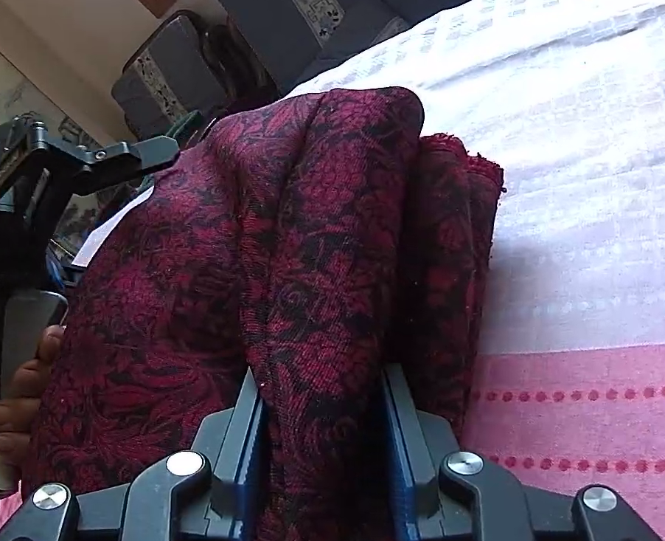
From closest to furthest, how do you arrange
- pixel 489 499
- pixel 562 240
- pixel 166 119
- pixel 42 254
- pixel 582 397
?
pixel 489 499 → pixel 582 397 → pixel 562 240 → pixel 42 254 → pixel 166 119

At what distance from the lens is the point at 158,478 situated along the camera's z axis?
0.248 feet

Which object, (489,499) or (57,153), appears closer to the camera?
(489,499)

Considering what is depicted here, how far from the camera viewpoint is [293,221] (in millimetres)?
118

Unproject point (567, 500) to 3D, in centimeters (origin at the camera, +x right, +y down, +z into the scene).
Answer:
(4.6, 4.5, 7.2)

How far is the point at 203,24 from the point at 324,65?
0.56m

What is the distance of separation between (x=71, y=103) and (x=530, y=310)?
223.0 cm

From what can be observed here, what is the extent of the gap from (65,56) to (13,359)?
2127 mm

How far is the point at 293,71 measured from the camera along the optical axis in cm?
128.6

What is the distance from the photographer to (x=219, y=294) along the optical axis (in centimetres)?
13.1

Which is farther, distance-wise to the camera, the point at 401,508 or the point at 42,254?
the point at 42,254

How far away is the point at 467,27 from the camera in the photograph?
26.9 cm

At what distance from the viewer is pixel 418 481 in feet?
0.25

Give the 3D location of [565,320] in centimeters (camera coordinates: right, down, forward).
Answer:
(7.0, 1.5, 12.3)

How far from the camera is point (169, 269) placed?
0.451 ft

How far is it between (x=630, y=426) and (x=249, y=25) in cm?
141.1

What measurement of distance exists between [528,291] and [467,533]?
0.09 metres

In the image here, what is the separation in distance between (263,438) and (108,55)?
2062mm

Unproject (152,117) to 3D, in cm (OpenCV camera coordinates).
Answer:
(-70.5, -59.4, 160.5)

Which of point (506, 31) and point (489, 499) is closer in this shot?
point (489, 499)

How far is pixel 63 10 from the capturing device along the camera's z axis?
57.65 inches

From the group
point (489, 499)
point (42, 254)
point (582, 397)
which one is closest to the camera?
point (489, 499)

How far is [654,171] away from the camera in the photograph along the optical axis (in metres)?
0.13
